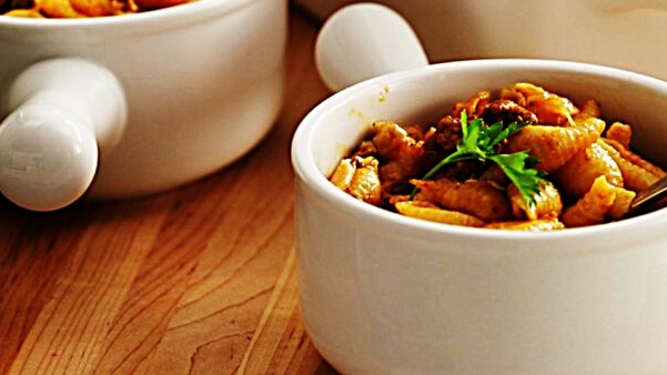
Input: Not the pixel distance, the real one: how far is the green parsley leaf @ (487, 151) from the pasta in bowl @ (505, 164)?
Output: Somewhere around 1.2 centimetres.
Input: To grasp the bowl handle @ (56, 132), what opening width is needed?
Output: Looks like 3.1 centimetres.
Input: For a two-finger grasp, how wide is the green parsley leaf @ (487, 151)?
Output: Approximately 2.6 centimetres.
